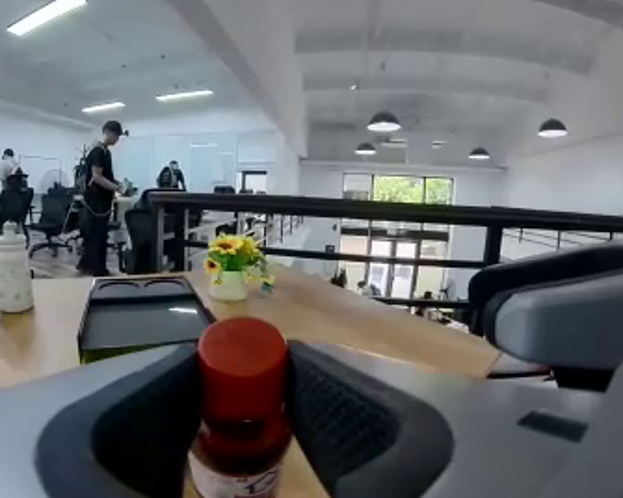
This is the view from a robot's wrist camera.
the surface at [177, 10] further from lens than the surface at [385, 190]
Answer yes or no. no
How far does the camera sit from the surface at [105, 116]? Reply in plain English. Roughly 4.78 metres.
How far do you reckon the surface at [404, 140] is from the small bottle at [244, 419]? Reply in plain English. Best guess: 7.12 metres.
